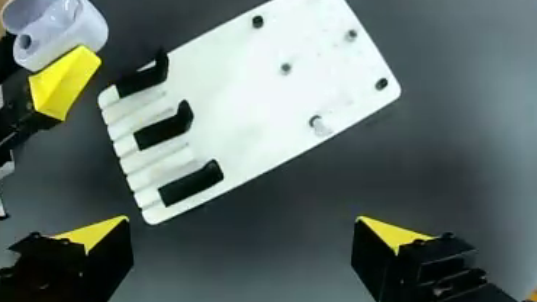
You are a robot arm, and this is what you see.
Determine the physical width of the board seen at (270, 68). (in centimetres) Around 16.0 centimetres.
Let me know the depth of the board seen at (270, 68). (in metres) Around 0.311 metres.
